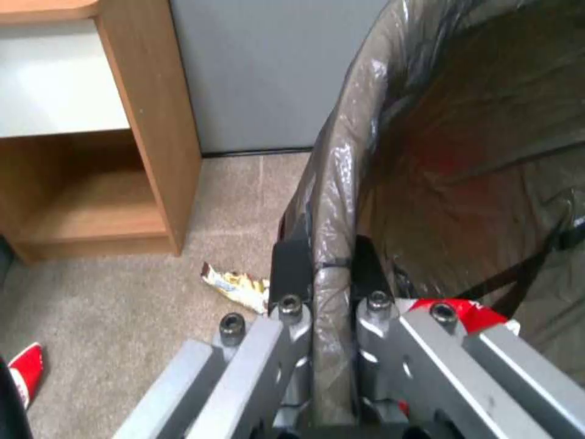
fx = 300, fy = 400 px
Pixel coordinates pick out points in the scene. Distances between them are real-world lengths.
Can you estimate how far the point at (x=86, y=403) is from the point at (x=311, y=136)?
~800 millimetres.
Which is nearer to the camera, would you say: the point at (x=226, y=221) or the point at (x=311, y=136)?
The point at (x=226, y=221).
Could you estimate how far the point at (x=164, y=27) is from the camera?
~715 millimetres.
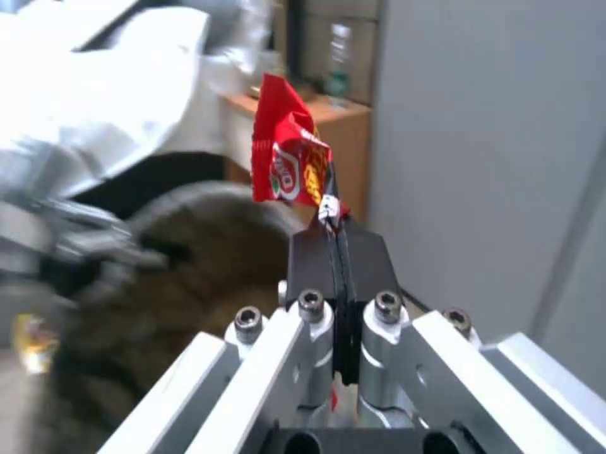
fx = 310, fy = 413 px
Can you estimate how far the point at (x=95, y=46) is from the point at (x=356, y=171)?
~783 millimetres.
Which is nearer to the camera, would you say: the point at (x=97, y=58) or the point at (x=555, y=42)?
The point at (x=555, y=42).
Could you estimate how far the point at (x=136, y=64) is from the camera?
~849 millimetres.
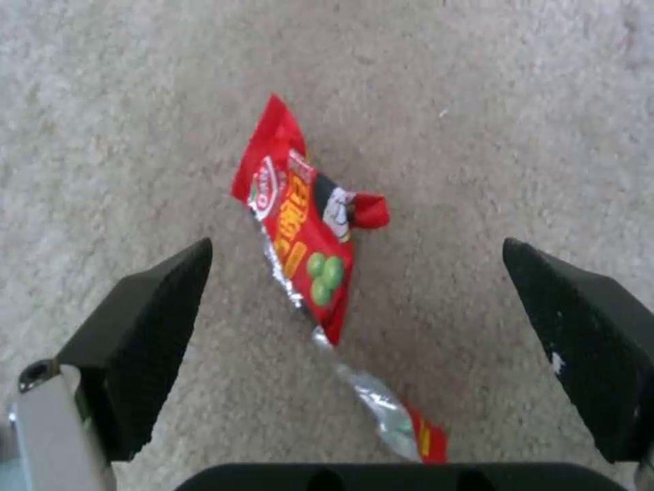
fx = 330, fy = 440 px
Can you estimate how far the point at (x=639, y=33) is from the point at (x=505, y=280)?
~126 millimetres.
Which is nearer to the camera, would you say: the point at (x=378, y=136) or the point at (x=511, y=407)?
The point at (x=511, y=407).
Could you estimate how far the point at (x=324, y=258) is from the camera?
~136 millimetres.
